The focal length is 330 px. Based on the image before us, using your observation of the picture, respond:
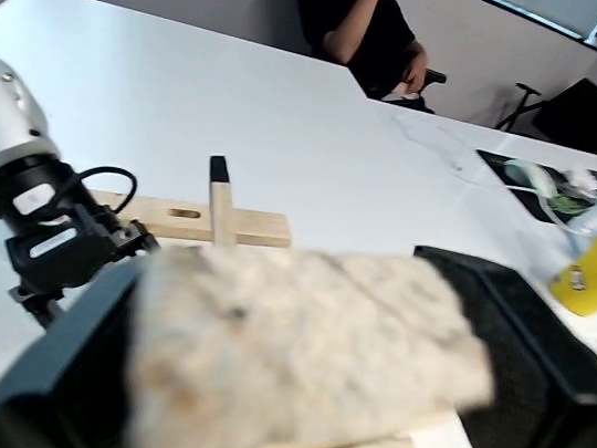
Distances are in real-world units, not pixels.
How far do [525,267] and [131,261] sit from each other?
0.558 meters

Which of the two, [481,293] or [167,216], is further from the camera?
[167,216]

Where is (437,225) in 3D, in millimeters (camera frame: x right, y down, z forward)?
(206, 2, 499)

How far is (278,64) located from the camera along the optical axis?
0.778 meters

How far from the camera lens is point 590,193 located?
2.566 feet

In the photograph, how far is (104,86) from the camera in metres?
0.482

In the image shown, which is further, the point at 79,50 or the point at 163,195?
the point at 79,50

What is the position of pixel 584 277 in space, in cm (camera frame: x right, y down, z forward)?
(37.0, 6.9, 43.0)

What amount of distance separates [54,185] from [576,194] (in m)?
0.944

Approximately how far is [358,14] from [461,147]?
0.688m

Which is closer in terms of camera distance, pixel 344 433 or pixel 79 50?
pixel 344 433

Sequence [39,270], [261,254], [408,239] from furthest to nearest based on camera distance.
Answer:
[408,239] > [39,270] > [261,254]

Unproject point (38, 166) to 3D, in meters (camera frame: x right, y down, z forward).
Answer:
(-0.155, -0.034, 0.203)

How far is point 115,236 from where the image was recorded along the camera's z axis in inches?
8.20

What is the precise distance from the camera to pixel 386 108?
79.3 centimetres

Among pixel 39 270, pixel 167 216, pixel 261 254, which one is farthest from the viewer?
pixel 167 216

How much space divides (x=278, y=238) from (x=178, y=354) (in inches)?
10.97

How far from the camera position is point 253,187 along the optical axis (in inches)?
16.66

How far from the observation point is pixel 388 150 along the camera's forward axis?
63.4cm

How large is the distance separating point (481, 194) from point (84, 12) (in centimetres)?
80.9

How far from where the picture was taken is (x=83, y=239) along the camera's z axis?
19.0 centimetres

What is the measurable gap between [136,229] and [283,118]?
417 millimetres

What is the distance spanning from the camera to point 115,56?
55.9 cm
